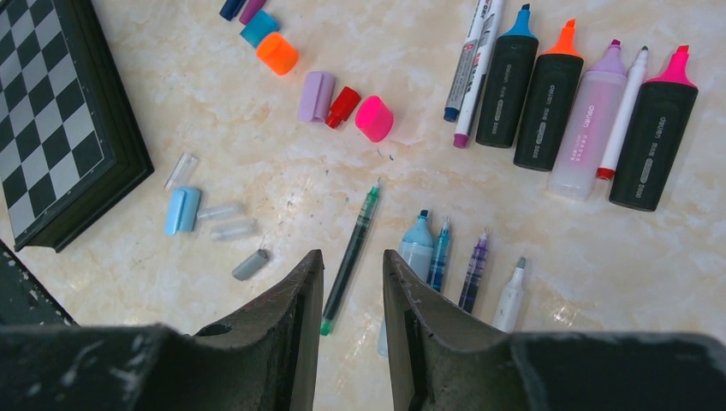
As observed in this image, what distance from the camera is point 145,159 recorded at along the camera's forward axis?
36.8cm

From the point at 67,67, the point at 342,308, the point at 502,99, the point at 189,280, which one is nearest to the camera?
the point at 502,99

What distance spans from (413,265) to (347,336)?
2.98 inches

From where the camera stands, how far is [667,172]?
0.688 feet

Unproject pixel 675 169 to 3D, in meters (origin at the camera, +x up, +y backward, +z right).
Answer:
(0.023, -0.217, 0.185)

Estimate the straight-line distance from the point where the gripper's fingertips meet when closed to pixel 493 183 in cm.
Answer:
14.4

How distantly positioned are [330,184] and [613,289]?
203 millimetres

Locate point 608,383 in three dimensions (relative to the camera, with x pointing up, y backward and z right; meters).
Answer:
(-0.015, -0.032, 0.021)

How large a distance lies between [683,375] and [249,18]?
393 mm

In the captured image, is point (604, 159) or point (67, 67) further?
point (67, 67)

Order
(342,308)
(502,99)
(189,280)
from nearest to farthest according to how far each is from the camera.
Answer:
(502,99) < (342,308) < (189,280)

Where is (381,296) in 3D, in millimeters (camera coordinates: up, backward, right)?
(-64, -268, 13)

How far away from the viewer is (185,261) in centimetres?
33.8

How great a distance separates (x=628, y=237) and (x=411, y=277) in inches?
7.12

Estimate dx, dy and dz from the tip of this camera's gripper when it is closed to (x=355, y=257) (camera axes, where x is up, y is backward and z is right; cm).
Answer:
(-1.6, -12.7, -0.2)

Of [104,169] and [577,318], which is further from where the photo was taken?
[104,169]

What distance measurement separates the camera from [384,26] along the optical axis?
11.84 inches

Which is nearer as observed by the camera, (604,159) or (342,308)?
(604,159)

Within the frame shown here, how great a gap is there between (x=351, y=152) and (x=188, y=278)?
0.187 metres

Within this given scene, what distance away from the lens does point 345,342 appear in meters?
0.272

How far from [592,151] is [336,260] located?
7.38 inches

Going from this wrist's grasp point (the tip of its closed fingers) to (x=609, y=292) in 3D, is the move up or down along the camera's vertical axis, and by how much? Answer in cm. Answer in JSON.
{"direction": "down", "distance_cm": 3.0}

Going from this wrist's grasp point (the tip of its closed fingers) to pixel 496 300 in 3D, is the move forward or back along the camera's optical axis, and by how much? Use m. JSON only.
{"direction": "forward", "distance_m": 0.092}

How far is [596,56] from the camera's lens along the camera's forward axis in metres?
0.241

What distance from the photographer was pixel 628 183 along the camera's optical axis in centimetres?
21.4

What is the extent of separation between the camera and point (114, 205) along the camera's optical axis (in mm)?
382

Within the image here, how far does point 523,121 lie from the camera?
0.243 metres
